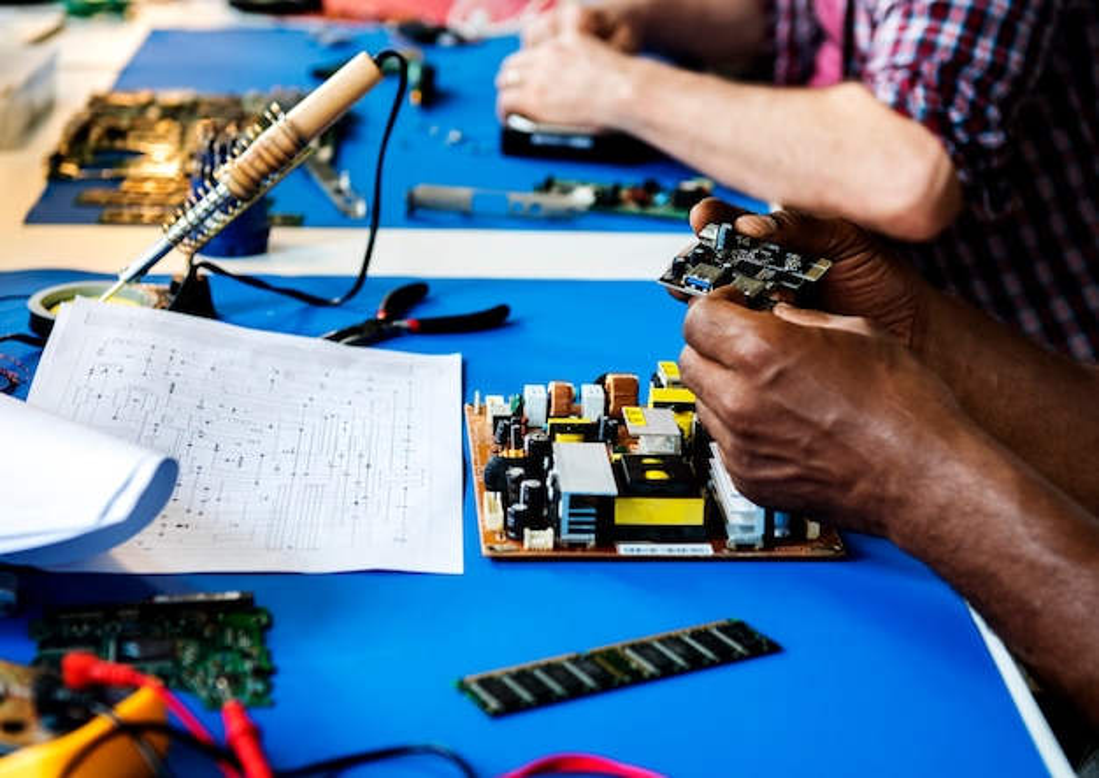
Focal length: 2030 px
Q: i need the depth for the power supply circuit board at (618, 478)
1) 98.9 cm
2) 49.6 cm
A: 1
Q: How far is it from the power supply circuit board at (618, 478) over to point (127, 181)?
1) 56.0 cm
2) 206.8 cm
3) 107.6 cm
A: 1
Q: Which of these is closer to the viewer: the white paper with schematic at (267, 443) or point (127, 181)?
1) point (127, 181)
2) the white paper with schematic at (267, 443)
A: 2
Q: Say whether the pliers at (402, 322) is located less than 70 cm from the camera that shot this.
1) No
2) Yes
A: 1
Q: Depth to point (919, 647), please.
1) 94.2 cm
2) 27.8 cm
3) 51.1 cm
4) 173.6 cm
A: 1
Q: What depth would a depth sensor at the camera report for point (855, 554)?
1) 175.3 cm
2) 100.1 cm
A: 2
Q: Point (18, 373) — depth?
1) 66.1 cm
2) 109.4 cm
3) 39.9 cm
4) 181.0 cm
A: 2
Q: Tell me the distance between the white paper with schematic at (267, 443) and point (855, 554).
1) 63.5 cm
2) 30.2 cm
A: 2
